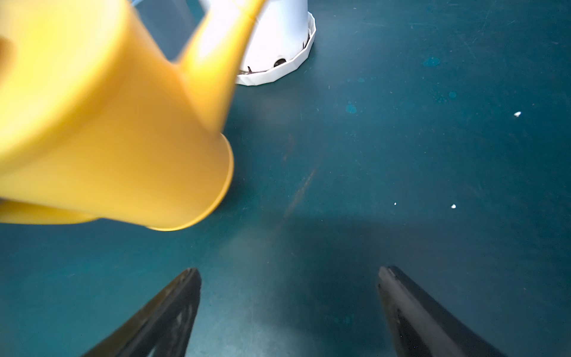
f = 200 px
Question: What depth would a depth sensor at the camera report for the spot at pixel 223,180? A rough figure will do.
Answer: 0.17 metres

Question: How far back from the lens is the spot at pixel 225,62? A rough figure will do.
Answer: 0.12 metres

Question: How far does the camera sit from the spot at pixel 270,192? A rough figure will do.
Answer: 0.22 metres

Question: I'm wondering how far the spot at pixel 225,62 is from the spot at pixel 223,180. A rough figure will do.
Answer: 0.08 metres

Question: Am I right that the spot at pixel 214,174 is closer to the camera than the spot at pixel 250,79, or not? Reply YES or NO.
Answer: YES

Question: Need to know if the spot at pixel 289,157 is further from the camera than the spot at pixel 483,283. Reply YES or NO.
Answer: YES

